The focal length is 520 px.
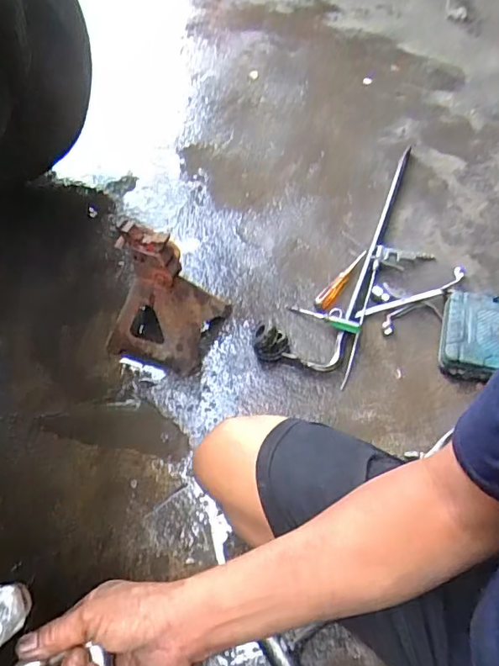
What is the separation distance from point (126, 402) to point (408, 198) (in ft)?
2.649

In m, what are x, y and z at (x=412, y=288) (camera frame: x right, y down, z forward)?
(0.335, -0.093, 1.067)

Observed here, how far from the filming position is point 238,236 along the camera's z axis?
3.971 ft

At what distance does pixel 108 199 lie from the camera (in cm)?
130.0

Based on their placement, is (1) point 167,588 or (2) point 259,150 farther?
(2) point 259,150

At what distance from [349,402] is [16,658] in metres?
0.679

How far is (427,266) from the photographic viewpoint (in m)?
1.118

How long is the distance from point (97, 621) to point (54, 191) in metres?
1.157

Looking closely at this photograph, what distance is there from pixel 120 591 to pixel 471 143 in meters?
1.371

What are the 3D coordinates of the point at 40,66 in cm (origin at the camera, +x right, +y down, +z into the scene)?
(-43.3, -55.4, 107.4)

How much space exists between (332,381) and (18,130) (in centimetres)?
98.1

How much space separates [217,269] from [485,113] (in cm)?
90.7

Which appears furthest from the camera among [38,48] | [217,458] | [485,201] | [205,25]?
[205,25]

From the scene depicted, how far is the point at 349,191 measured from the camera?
50.56 inches

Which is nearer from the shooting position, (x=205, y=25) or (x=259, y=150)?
(x=259, y=150)

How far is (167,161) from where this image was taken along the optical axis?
1.367 metres

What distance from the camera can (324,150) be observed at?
4.495 ft

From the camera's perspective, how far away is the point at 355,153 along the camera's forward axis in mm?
1359

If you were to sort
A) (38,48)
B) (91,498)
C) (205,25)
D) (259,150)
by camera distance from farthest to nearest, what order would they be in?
(205,25)
(259,150)
(38,48)
(91,498)

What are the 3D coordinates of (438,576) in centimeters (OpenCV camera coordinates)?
(14.7, 18.9, 40.2)

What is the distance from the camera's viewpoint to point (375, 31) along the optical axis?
68.41 inches

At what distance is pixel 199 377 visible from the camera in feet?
3.270

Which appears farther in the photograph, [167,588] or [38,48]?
[38,48]
